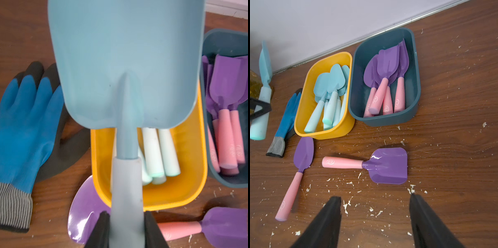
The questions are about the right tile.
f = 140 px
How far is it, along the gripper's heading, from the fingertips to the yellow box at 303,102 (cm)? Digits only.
33.6
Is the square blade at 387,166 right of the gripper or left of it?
right
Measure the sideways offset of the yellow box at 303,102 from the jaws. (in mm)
204 left
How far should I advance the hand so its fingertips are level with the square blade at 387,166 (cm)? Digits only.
16.9
